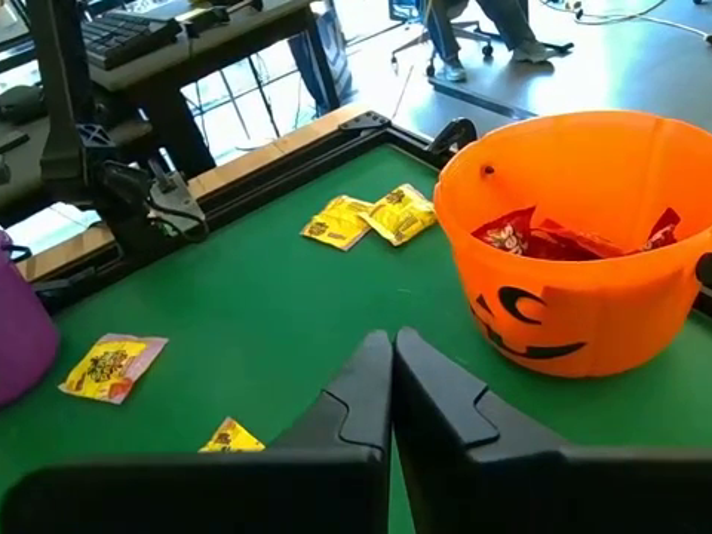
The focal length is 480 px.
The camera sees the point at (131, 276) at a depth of 598 mm.
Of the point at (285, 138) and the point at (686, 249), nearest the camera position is the point at (686, 249).
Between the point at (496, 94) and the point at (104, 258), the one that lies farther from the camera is the point at (496, 94).
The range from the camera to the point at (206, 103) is 3363 mm.
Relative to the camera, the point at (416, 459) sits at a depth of 80 mm.
